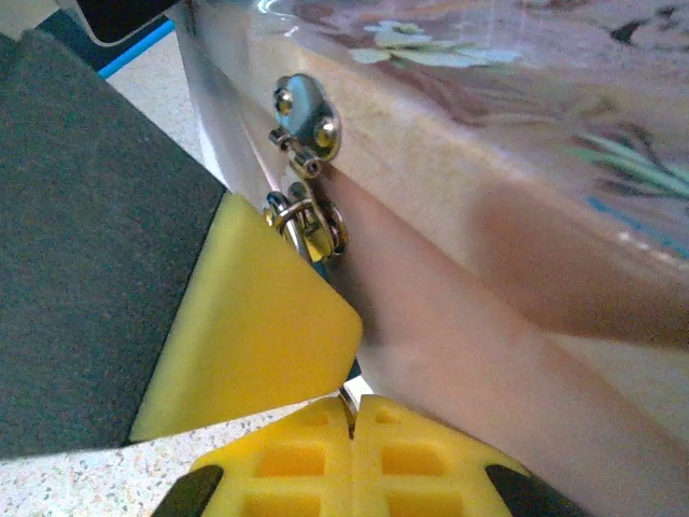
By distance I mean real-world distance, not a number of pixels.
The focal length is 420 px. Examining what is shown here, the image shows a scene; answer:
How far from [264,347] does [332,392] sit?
0.021 meters

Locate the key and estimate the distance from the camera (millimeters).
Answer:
(347, 397), 89 millimeters

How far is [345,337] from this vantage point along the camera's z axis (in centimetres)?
8.0

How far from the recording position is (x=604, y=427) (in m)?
0.051

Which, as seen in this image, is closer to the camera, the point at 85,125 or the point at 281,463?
the point at 85,125

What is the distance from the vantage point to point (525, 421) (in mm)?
61

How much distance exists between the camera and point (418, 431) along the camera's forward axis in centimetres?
7.4

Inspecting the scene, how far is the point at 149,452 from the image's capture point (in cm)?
21.0

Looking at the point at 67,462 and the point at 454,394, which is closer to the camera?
the point at 454,394

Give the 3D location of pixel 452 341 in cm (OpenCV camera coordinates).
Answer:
(1.8, 1.3, 7.0)

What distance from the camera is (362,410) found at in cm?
8.2

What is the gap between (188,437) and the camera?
0.679ft

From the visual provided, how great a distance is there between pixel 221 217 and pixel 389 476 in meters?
0.045

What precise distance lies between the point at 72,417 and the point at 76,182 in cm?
2.8

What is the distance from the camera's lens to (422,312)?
0.240 ft

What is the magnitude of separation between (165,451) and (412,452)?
0.590ft

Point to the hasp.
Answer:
(304, 117)

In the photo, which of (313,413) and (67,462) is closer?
(313,413)

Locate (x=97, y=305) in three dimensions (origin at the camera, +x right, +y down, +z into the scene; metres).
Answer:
(-0.030, 0.005, 0.050)
